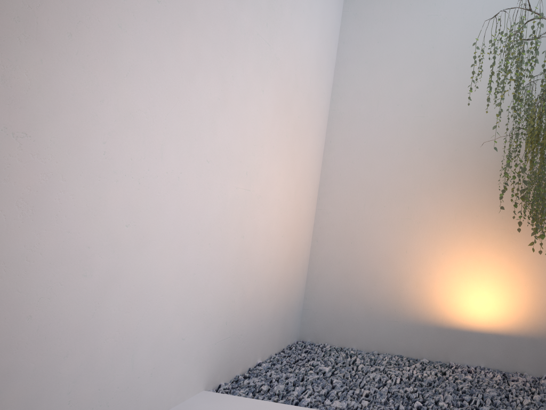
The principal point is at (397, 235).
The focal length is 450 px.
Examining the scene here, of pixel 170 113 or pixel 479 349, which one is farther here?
pixel 479 349

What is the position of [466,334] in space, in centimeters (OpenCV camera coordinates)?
(57, 83, 373)

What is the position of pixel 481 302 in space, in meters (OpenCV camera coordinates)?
(0.69, 0.56, 3.72)

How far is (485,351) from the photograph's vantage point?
3703 mm

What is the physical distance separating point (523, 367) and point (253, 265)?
2.30m

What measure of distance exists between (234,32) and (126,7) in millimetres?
759

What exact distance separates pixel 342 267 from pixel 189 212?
1.88 meters

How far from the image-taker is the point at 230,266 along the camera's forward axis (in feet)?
8.42

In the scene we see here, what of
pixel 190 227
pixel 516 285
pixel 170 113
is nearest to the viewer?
pixel 170 113

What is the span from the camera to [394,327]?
3.81 metres

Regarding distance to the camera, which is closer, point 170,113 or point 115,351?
point 115,351

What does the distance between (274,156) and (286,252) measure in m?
0.78

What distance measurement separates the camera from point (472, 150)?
377cm

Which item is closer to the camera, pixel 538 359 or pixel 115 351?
pixel 115 351

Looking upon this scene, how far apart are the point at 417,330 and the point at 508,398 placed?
1.01 meters

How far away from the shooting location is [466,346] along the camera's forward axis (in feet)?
12.2

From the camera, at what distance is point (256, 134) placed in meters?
2.67

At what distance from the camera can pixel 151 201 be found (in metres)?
1.85

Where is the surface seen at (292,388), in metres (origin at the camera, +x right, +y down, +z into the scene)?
(-0.63, 0.93, 2.73)

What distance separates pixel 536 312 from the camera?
3661mm

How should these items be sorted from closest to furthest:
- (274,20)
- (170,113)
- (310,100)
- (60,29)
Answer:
(60,29)
(170,113)
(274,20)
(310,100)

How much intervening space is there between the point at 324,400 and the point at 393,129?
7.50 ft

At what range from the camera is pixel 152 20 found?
1.72 meters
